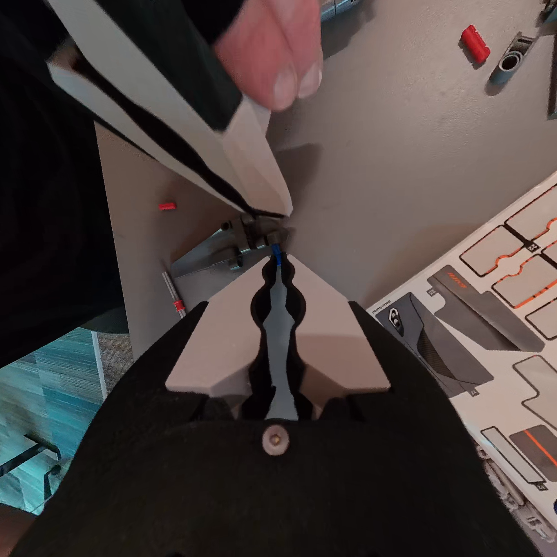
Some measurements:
Report the depth value at the red brick at pixel x=474, y=43. In centimeters, please. Return JSON.
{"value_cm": 10.1}

From this vantage point, how far off is the sticker sheet at pixel x=482, y=316? In centimeters, please. Return JSON.
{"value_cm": 11.4}

Who's closer to the camera, the point at x=67, y=410 or the point at x=332, y=153? Return JSON.
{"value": "point at x=332, y=153"}

Length of the straight line joining the red brick at pixel x=474, y=43 and the grey-blue connector at pixel x=512, y=60? In centimeters, please. Return JSON.
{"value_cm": 1.7}

how far is it the sticker sheet at pixel x=482, y=316 to the assembly at pixel x=241, y=241
In centimeters, please. Return JSON.
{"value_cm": 13.5}

